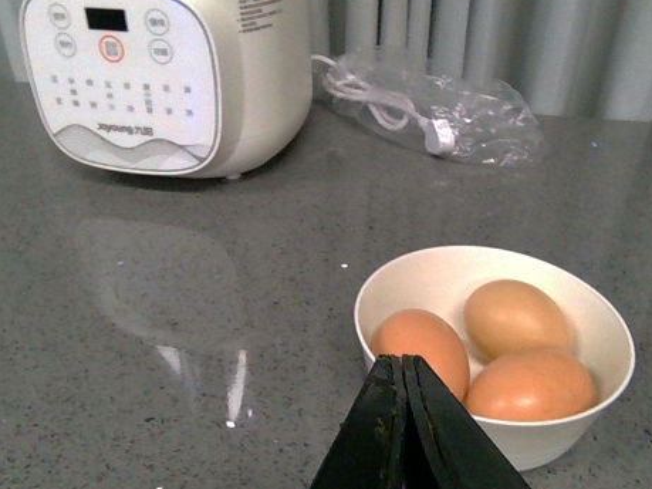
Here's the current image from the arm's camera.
Would you say the bowl at pixel (x=453, y=260) is behind the point at (x=266, y=424), depth-wise, from the camera's view? (Y/N)

Y.

Would you say the point at (x=267, y=161) is behind the point at (x=391, y=327), depth-wise, from the camera's view? (Y/N)

Y.

Would you say the point at (x=462, y=88) is behind the point at (x=618, y=107), depth-wise, from the camera's view? (Y/N)

N.

Would you say the point at (x=182, y=366) is behind the point at (x=53, y=471), depth-wise, from the camera's view? (Y/N)

Y.

Please give distance of the bowl at pixel (x=453, y=260) from the point at (x=182, y=366).

14.9 centimetres.

